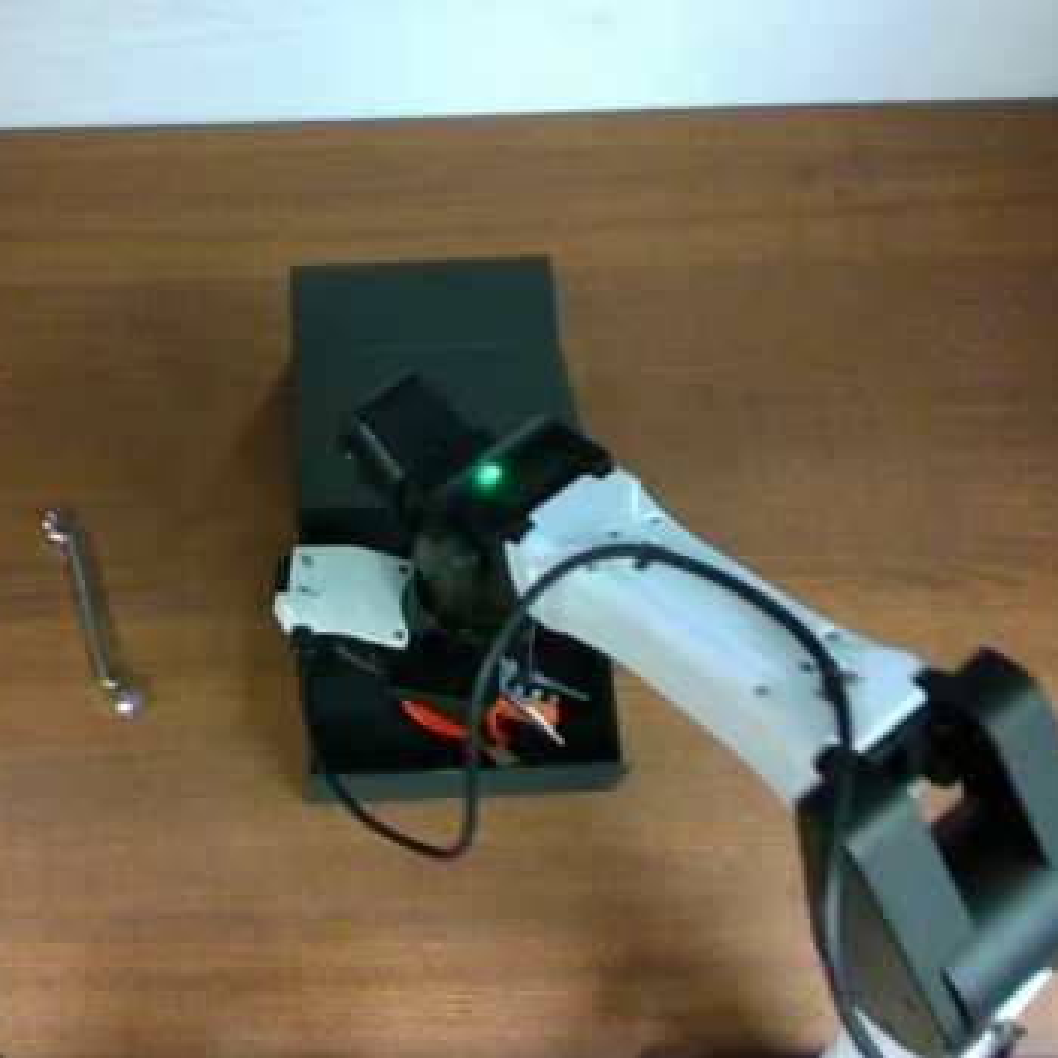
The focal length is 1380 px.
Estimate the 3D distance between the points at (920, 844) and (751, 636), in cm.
9.6
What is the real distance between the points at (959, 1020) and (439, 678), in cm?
34.5
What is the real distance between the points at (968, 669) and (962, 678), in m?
0.004
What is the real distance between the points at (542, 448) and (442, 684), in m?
0.188
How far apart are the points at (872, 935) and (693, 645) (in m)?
0.118
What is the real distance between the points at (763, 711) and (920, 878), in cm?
7.5
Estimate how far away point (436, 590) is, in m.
0.724
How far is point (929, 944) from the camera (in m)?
0.459
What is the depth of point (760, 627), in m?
0.514
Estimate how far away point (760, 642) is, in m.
0.510
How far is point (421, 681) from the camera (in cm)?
75.8
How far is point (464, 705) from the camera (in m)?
0.758
